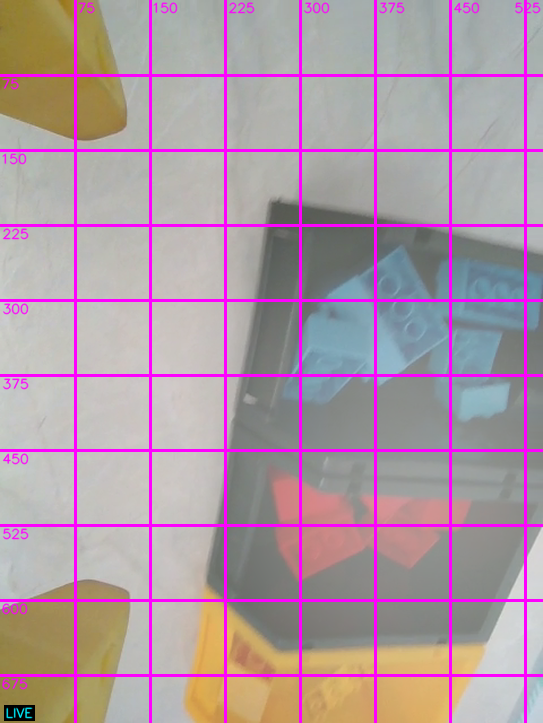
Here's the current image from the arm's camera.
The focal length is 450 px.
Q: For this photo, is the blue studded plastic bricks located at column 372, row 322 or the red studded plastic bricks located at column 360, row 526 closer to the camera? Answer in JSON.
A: {"estimate": "blue studded plastic bricks"}
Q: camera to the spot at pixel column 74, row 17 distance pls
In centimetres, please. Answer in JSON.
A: {"estimate_cm": 6.9}
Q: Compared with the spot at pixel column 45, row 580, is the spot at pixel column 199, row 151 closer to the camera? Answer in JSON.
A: {"estimate": true}
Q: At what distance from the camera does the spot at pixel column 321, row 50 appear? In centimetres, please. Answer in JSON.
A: {"estimate_cm": 22.1}
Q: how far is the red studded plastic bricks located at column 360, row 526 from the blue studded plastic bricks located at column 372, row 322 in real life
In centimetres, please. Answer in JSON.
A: {"estimate_cm": 15.2}
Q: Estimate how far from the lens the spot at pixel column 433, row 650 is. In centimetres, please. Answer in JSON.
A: {"estimate_cm": 27.6}
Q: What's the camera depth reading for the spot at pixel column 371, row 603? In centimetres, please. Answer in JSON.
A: {"estimate_cm": 28.6}
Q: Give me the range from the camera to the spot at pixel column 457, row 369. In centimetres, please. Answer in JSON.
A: {"estimate_cm": 27.1}
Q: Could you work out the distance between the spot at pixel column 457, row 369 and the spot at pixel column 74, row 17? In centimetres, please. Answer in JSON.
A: {"estimate_cm": 25.7}
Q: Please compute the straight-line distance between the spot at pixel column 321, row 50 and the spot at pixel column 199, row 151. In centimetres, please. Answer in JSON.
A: {"estimate_cm": 7.9}
